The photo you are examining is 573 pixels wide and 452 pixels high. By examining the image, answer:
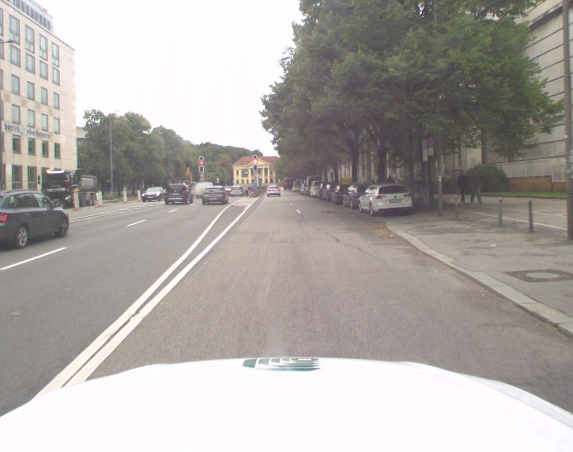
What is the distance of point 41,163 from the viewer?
51.1 metres

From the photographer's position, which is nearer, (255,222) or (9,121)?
(255,222)

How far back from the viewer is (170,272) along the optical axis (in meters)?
8.01

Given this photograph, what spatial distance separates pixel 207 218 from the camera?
2076cm

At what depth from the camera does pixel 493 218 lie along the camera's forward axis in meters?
15.6

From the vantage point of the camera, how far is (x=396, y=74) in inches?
625

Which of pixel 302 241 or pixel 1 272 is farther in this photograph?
pixel 302 241

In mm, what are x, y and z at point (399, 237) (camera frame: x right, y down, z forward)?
(3081, 277, 13001)

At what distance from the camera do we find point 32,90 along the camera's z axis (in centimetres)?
4918

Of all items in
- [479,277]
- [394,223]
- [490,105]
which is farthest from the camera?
[490,105]

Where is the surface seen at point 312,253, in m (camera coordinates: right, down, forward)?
(0.54, 0.56, 10.10)

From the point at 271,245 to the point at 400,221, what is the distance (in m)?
6.77

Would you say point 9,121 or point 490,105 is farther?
point 9,121

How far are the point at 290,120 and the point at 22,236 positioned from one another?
1330 cm

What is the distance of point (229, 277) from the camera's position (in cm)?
763

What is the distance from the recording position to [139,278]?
7.61 meters

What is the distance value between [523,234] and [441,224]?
3.39 m

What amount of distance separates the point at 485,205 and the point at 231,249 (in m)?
14.7

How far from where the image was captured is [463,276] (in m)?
7.42

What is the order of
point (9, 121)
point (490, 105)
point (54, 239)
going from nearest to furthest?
1. point (54, 239)
2. point (490, 105)
3. point (9, 121)

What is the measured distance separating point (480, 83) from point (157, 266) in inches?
539

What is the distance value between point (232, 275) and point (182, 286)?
3.67ft

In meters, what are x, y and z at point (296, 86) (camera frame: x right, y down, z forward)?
(0.39, -5.91, 19.43)
